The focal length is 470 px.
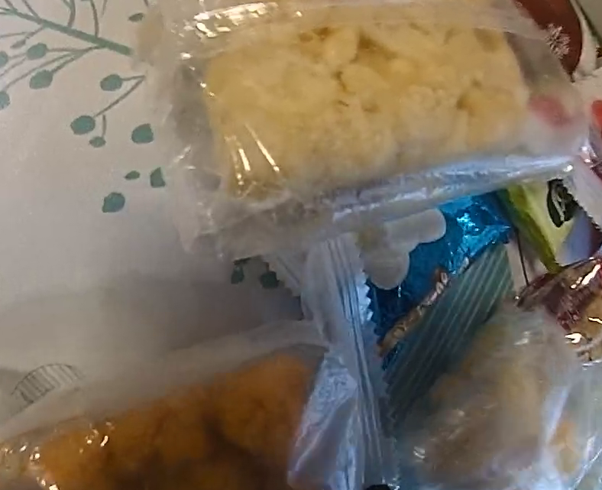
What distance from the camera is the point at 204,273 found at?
4.79 inches

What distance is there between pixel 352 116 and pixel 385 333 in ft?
0.18

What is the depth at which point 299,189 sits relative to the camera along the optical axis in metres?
0.10

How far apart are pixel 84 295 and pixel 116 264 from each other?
0.01 meters

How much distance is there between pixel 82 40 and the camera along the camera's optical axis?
0.10 metres

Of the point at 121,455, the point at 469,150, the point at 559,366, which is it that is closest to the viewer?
the point at 121,455

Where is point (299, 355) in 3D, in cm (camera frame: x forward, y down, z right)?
(9.2, 2.2, 0.0)

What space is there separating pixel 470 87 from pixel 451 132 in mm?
15

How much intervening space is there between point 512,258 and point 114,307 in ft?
0.45

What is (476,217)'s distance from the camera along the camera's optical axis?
0.13 m

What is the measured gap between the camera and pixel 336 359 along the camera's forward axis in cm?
9.6

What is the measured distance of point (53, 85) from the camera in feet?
0.34

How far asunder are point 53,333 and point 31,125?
2.15 inches

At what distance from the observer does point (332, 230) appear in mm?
103

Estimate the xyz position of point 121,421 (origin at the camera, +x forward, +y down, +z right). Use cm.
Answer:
(8.1, 3.3, -3.4)

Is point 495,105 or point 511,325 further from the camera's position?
point 511,325

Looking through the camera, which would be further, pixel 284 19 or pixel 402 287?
pixel 402 287

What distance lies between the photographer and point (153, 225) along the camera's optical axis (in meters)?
0.12

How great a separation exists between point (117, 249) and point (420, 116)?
79 mm

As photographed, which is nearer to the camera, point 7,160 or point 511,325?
point 7,160

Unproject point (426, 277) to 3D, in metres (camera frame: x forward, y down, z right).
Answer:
(0.117, 0.007, 0.032)

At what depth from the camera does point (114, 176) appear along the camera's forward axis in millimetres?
110

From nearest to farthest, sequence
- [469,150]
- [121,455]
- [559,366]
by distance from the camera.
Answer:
[121,455]
[469,150]
[559,366]
